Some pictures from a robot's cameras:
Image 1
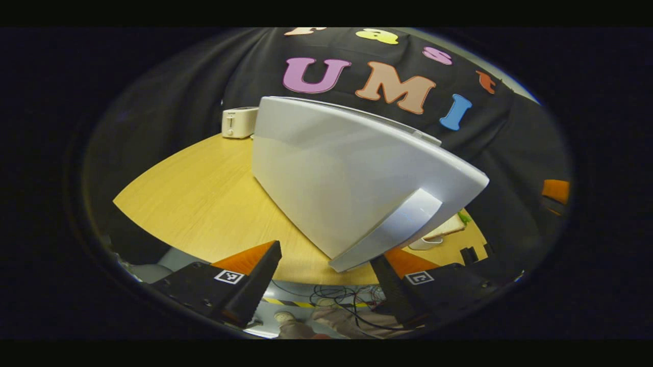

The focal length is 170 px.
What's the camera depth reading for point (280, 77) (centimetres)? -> 59.5
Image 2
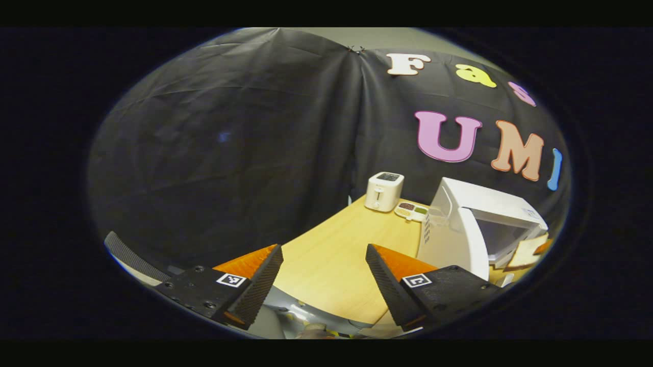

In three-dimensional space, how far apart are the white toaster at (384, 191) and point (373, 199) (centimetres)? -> 6.4
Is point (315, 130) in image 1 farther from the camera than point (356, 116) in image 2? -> no
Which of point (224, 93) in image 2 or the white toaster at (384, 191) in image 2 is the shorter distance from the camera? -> point (224, 93) in image 2
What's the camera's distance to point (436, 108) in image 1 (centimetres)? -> 56.8
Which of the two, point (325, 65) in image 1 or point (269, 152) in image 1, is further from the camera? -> point (325, 65) in image 1
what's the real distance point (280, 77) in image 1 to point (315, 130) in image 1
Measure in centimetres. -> 72.6
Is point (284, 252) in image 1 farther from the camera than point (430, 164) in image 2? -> no
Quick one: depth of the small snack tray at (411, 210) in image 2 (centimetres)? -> 61.3
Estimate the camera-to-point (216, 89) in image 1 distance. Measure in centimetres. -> 54.2
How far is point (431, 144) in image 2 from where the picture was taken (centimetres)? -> 60.4
